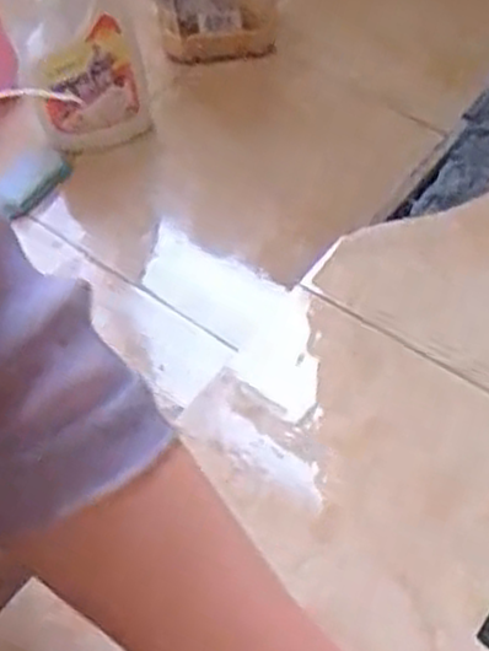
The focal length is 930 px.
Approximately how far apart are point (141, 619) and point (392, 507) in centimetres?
16.7

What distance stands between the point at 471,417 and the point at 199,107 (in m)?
0.473

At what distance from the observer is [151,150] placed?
82.6cm

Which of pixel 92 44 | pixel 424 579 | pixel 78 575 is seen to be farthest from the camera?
pixel 92 44

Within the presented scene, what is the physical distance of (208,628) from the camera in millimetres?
323

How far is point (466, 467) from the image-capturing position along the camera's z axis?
18.15 inches

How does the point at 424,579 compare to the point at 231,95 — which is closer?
the point at 424,579

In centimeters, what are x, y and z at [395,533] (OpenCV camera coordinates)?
(7.2, 9.9, 44.5)

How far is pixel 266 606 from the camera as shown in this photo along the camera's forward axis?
322 mm

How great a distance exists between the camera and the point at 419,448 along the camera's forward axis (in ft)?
1.542

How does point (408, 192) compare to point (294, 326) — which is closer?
point (294, 326)

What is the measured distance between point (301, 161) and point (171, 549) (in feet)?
1.842

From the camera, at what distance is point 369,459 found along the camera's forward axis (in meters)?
0.469

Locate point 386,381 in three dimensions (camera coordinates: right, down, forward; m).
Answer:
(0.076, 0.030, 0.495)

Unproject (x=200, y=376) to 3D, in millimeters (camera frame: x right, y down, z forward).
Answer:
(-23, 27, 495)

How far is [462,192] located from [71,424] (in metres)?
0.353

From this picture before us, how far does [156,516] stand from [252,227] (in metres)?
0.490

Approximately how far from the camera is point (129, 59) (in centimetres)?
78.5

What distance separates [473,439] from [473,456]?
0.034 feet

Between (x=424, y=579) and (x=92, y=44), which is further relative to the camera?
(x=92, y=44)

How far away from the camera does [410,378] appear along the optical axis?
0.497 metres

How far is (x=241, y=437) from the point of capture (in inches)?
18.81

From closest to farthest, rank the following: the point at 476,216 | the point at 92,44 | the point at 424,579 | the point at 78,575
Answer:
1. the point at 78,575
2. the point at 424,579
3. the point at 476,216
4. the point at 92,44
